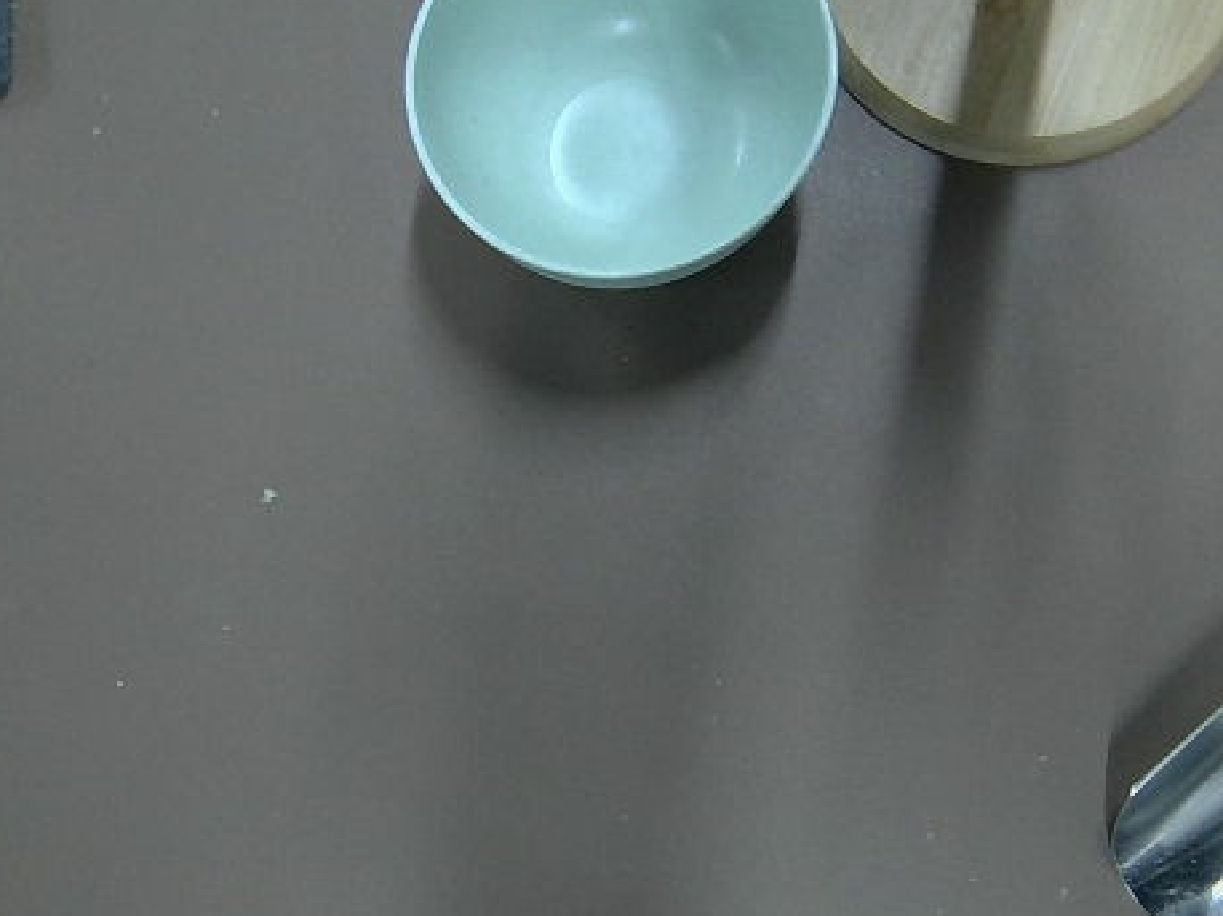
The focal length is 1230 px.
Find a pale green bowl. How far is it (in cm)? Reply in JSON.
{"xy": [620, 86], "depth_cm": 43.2}
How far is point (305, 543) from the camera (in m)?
0.433
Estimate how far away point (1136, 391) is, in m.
0.407
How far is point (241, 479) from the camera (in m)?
0.438
